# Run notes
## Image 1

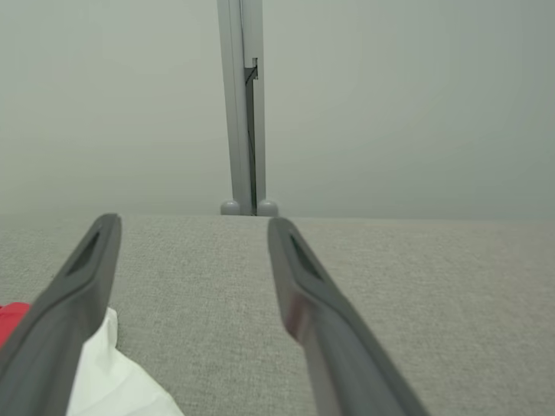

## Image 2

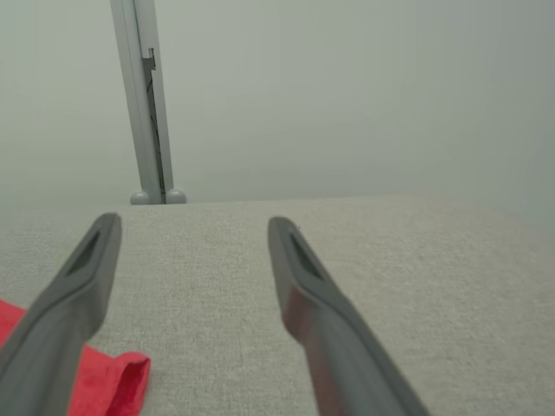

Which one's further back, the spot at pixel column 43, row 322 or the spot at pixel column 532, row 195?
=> The spot at pixel column 532, row 195 is the more distant one.
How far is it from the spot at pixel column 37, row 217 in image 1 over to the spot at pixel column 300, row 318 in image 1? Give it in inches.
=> About 18.7 inches, straight-line.
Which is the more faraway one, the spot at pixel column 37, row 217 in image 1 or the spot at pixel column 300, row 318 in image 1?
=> The more distant is the spot at pixel column 37, row 217 in image 1.
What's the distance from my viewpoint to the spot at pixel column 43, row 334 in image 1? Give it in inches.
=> It's roughly 2.4 inches from the lens.
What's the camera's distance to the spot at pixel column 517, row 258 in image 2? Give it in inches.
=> The camera is 13.5 inches from the spot at pixel column 517, row 258 in image 2.
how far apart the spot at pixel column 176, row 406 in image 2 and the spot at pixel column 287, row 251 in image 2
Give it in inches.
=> Looks like 5.9 inches.
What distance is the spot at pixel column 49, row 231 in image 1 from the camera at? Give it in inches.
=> 15.6 inches, roughly.
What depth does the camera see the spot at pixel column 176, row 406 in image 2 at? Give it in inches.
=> Looks like 7.6 inches.
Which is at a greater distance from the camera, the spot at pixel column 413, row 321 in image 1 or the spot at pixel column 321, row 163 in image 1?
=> That would be the spot at pixel column 321, row 163 in image 1.
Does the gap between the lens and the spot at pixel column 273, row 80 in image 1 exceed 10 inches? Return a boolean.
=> True
